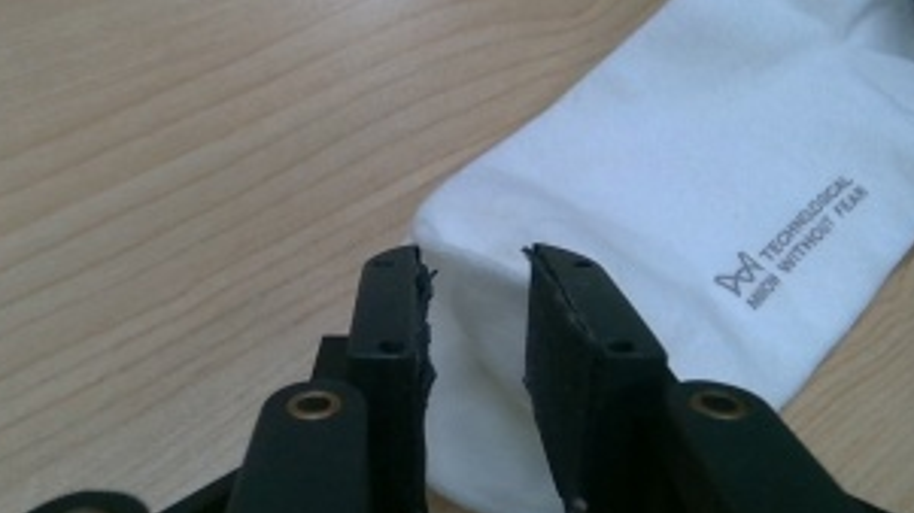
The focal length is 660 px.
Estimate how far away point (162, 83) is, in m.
0.168
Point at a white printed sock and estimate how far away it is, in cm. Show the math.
Location: (745, 165)
Opposite edges: (571, 90), (813, 366)
Size in the image = sqrt((813 - 571)**2 + (366 - 90)**2) = 367 px
Real size ~ 8.3 cm
Distance from the camera = focal length * real size / size in the image = 660 * 8.3 / 367 = 14.9 cm
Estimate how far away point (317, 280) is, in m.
0.142
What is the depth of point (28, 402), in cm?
12.6
